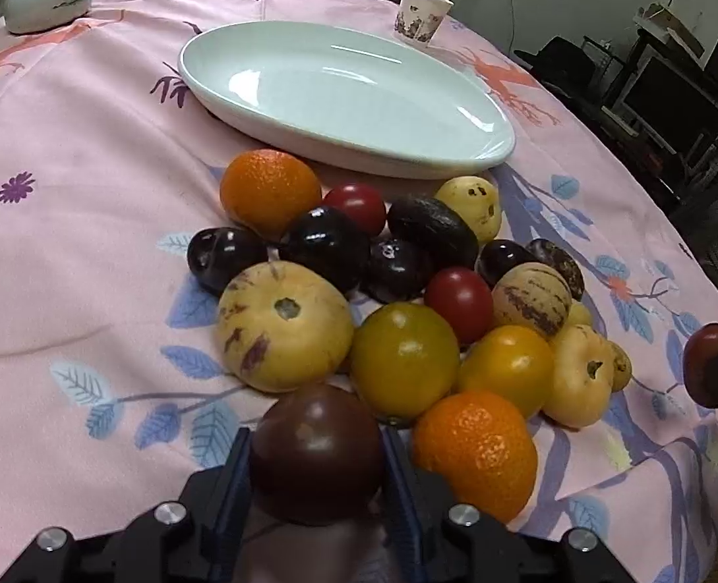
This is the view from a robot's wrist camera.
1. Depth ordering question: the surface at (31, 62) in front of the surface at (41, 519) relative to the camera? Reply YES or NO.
NO
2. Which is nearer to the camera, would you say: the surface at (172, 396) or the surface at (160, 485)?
the surface at (160, 485)
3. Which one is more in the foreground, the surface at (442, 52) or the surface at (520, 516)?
the surface at (520, 516)
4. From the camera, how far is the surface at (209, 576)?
57 mm
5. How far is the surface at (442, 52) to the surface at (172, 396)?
550 mm
